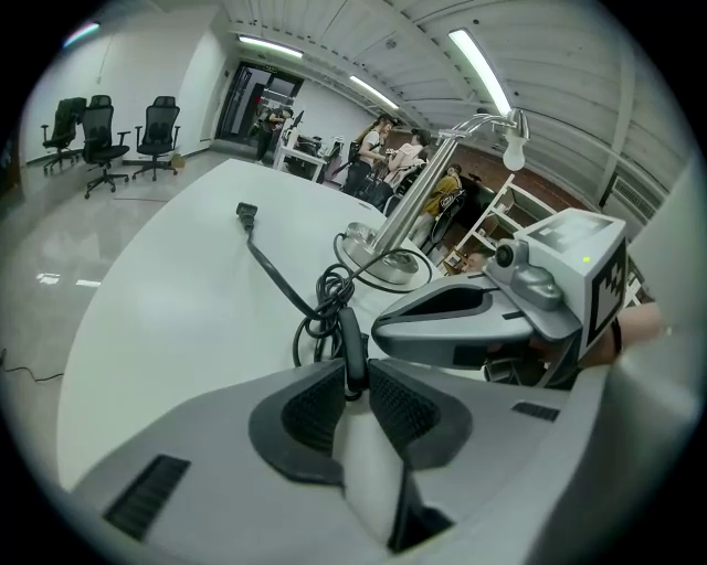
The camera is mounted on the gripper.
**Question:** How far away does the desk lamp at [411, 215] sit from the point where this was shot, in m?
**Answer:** 0.240

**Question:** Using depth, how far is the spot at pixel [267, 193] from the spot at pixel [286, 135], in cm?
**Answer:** 214.9

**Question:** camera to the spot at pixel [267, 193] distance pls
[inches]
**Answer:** 12.3

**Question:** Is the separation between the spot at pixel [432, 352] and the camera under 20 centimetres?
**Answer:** Yes

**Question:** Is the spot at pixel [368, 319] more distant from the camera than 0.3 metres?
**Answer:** No

